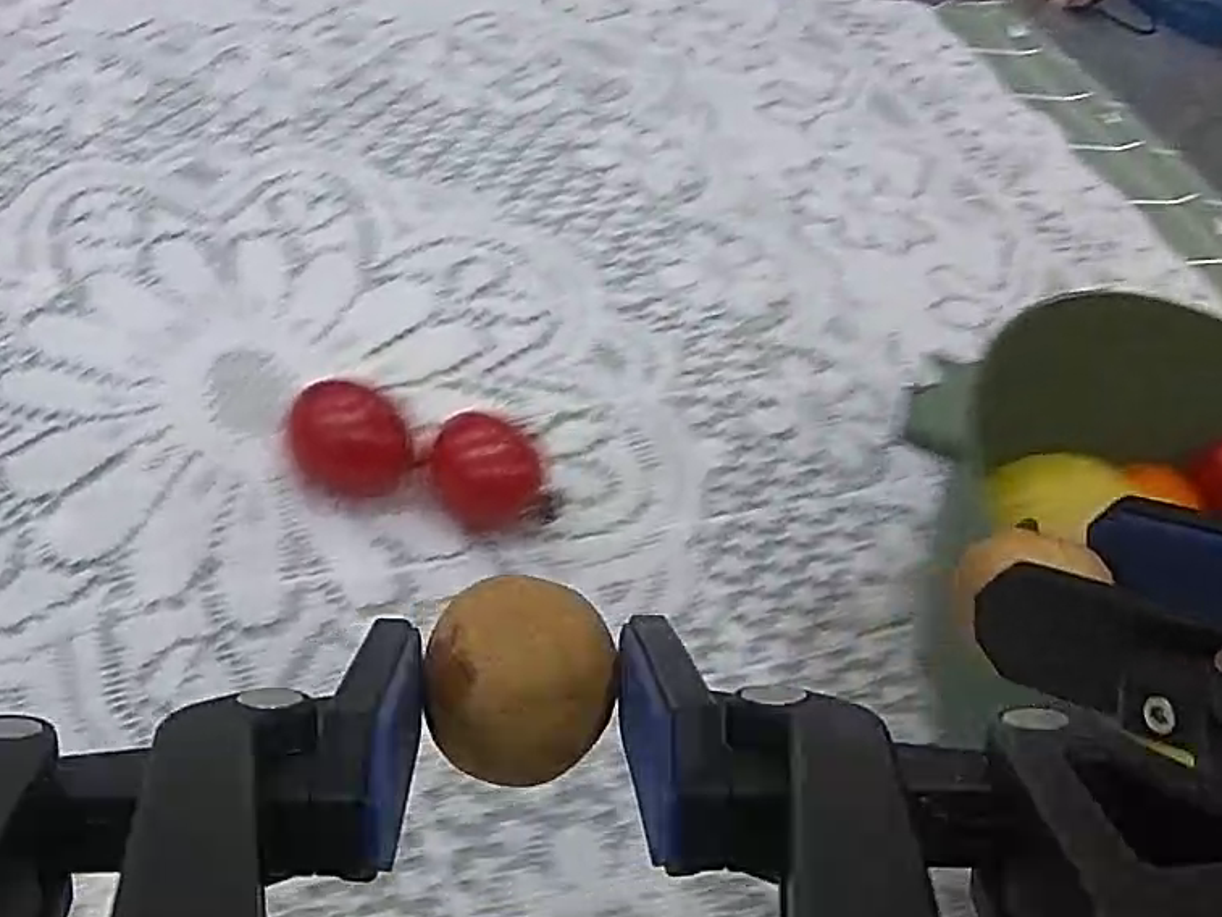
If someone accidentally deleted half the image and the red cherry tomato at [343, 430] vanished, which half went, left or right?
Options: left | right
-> left
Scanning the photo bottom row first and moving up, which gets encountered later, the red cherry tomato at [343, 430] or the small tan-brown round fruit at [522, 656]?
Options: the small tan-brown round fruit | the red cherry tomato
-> the red cherry tomato
